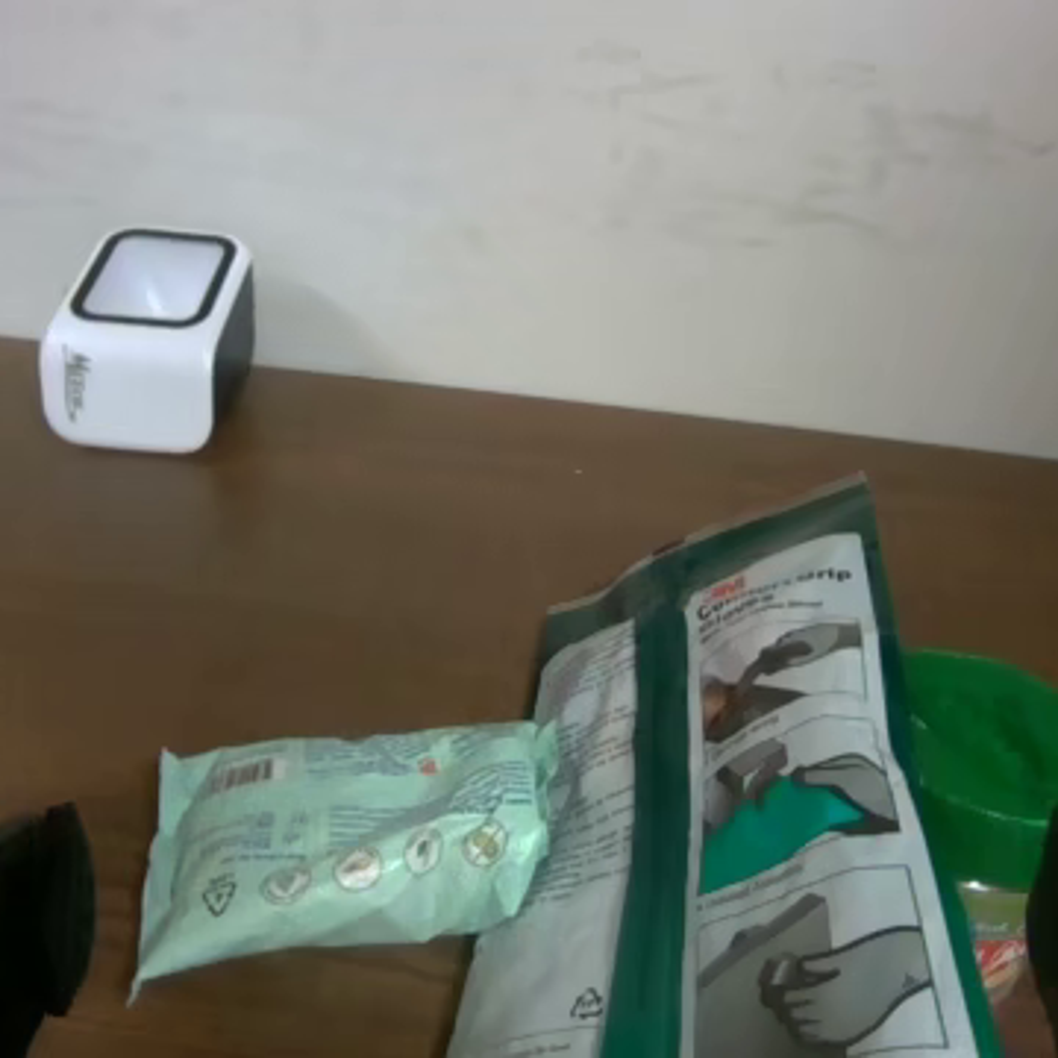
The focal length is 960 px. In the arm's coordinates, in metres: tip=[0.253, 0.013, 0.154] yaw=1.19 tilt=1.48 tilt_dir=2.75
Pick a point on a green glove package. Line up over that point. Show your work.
Green glove package: pixel (333, 841)
Where the gripper would land: below the image
Gap right in the image ≈ -0.047 m
Gap up in the image ≈ 0.120 m
Image right, in the arm's axes = (cos(yaw), sin(yaw)) = (cos(1.19), sin(1.19)) = (0.372, 0.928)
Image up, in the arm's axes = (-sin(yaw), cos(yaw)) = (-0.928, 0.372)
Move = gap right × image right + gap up × image up = -0.047 × (0.372, 0.928) + 0.120 × (-0.928, 0.372) = (-0.129, 0.001) m
New position = tip + move = (0.253, 0.013) + (-0.129, 0.001) = (0.124, 0.014) m
Length of the move = √((-0.129)² + 0.001²) = 0.129 m
Lined up before the move (within 0.02 m)? 0.129 ≥ 0.02, so no
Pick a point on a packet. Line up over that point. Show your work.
Packet: pixel (739, 927)
Where the gripper would land: below the image
Gap right in the image ≈ 0.052 m
Gap up in the image ≈ 0.072 m
Image right, in the arm's axes = (cos(yaw), sin(yaw)) = (cos(1.19), sin(1.19)) = (0.372, 0.928)
Image up, in the arm's axes = (-sin(yaw), cos(yaw)) = (-0.928, 0.372)
Move = gap right × image right + gap up × image up = 0.052 × (0.372, 0.928) + 0.072 × (-0.928, 0.372) = (-0.047, 0.075) m
New position = tip + move = (0.253, 0.013) + (-0.047, 0.075) = (0.206, 0.088) m
Length of the move = √((-0.047)² + 0.075²) = 0.089 m
Lined up before the move (within 0.02 m)? 0.089 ≥ 0.02, so no
